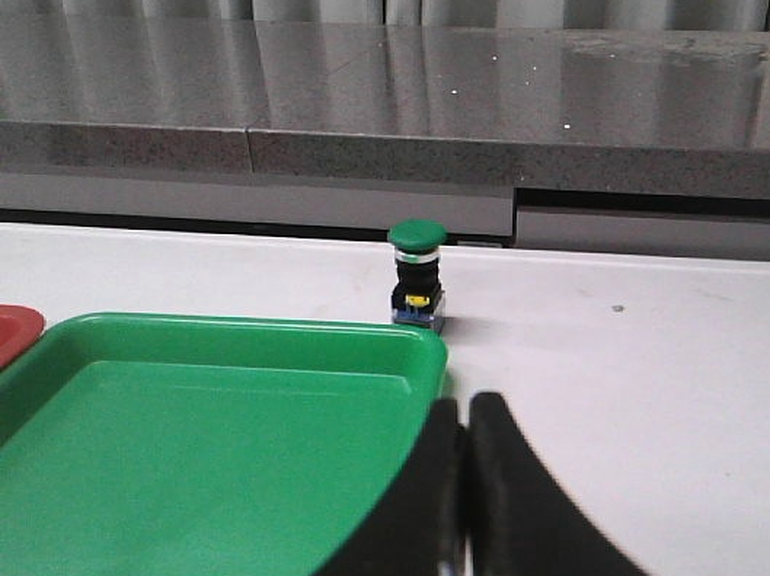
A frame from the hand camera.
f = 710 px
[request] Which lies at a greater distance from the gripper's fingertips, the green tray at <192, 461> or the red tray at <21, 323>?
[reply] the red tray
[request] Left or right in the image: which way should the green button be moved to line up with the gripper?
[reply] right
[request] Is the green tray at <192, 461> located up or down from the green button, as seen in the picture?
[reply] down
